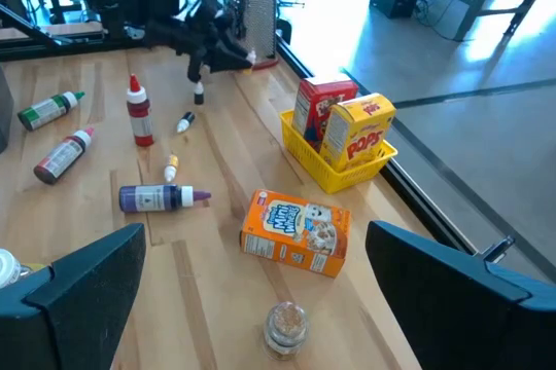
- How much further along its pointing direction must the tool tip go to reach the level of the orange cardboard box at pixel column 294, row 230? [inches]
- 9.8 in along the approach axis.
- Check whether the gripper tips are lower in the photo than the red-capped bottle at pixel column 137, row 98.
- Yes.
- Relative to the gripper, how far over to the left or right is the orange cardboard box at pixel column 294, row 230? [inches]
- Maybe 2.4 in right.
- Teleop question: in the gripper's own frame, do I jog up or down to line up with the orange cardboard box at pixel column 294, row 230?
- You'd move down.
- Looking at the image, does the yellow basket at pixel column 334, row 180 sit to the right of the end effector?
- Yes.
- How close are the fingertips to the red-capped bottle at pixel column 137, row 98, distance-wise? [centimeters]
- I'd put it at 43.2 cm.
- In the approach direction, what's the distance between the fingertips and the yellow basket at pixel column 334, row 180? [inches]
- It's 13.2 in.
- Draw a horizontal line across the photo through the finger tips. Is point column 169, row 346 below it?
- Yes.
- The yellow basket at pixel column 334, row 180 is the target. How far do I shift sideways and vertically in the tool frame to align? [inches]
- Move 5.1 in right and 4.1 in down.
